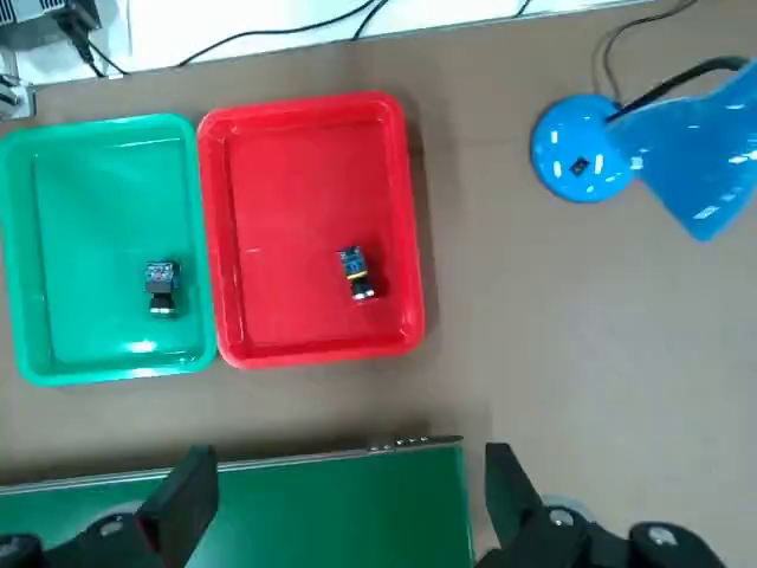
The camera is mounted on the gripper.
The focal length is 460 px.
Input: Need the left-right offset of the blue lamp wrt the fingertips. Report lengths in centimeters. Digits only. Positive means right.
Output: +20.8
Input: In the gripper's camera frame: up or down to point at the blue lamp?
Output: up
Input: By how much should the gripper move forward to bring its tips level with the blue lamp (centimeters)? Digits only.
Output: 15.4
